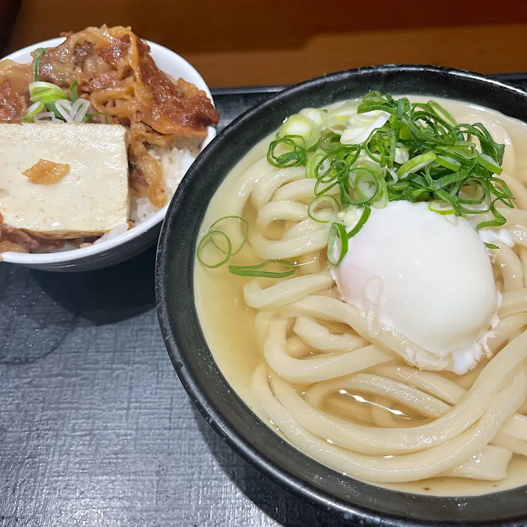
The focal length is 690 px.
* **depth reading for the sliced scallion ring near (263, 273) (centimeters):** 25.6
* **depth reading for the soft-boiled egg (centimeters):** 23.1
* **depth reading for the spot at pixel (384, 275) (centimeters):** 23.7
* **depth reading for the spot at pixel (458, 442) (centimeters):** 22.0
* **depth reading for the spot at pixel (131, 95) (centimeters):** 29.7
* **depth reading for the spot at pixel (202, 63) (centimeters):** 38.2
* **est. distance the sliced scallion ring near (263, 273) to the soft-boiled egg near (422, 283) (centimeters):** 5.9
